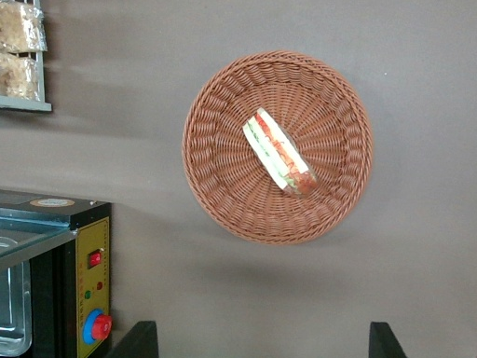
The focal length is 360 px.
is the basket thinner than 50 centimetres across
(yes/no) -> Yes.
